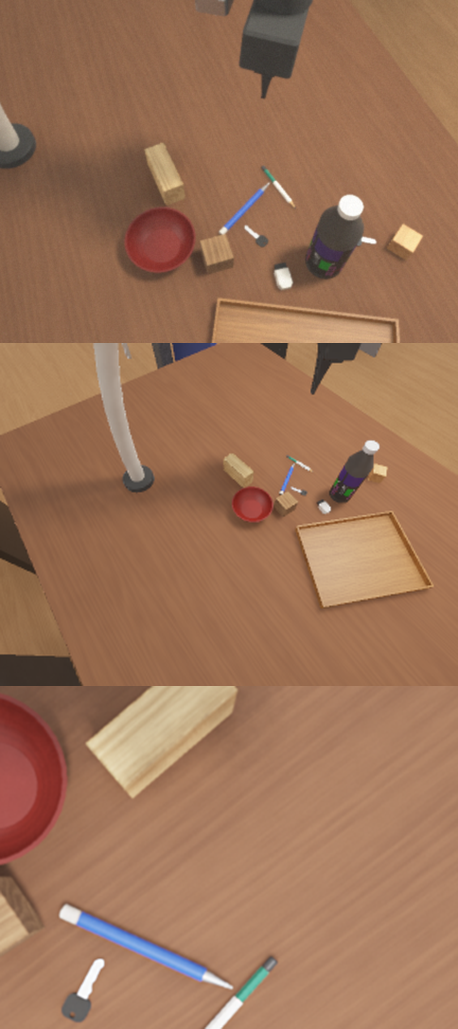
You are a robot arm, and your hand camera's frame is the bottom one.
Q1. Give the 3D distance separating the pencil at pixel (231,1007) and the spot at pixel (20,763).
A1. approx 0.225 meters

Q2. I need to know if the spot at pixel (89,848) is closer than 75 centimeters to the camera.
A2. Yes.

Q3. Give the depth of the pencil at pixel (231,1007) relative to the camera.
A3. Looks like 0.400 meters.

